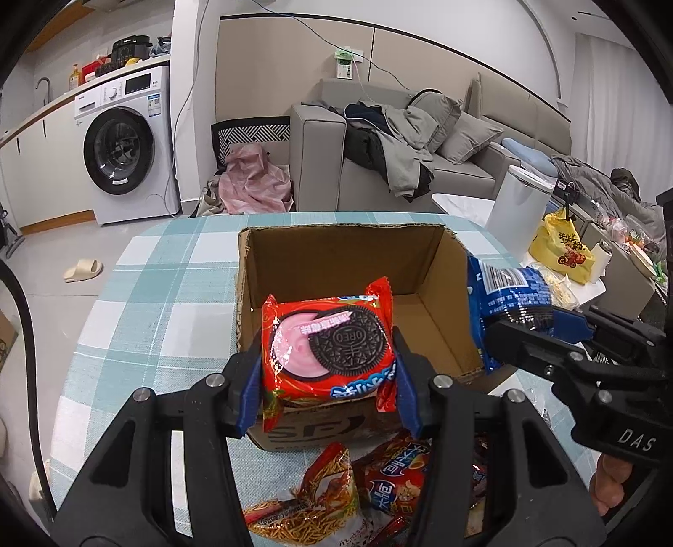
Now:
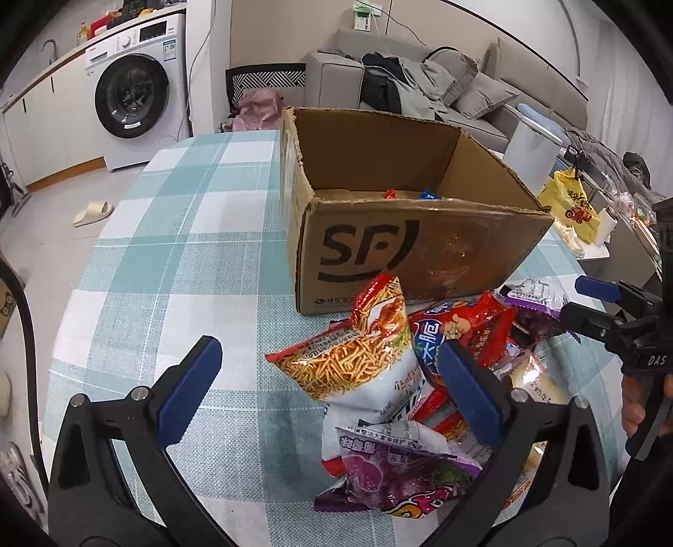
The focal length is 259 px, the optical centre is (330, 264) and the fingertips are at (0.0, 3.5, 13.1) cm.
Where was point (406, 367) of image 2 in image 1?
[351, 529]
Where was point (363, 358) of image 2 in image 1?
[309, 528]
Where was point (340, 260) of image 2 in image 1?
[288, 436]
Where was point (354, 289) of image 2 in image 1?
[308, 443]
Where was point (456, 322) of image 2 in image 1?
[408, 487]
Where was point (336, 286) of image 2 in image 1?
[290, 443]
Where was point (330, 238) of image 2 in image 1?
[272, 430]
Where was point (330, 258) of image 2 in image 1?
[277, 436]
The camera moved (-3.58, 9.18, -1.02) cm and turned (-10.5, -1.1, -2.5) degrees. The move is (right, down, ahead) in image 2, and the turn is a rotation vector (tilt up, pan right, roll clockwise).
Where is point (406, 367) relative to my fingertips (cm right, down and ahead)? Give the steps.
Same point in image 1: (351, 529)
Lens distortion: too large to triangulate
Estimated depth ≈ 13.9 cm
Right of the camera ≈ 4.5 cm
Down from the camera ≈ 6.1 cm
Offset = (right, down, depth) − fingertips = (4.5, 6.1, 13.9) − (0.0, 3.5, 13.1) = (4.5, 2.6, 0.8) cm
Would the fingertips close on that exact spot? no
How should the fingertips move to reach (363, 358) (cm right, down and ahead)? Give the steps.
Same point in image 1: (309, 528)
Lens distortion: too large to triangulate
Estimated depth ≈ 13.6 cm
Right of the camera ≈ 1.9 cm
Down from the camera ≈ 5.2 cm
Offset = (right, down, depth) − fingertips = (1.9, 5.2, 13.6) − (0.0, 3.5, 13.1) = (1.9, 1.7, 0.5) cm
Would the fingertips close on that exact spot? maybe
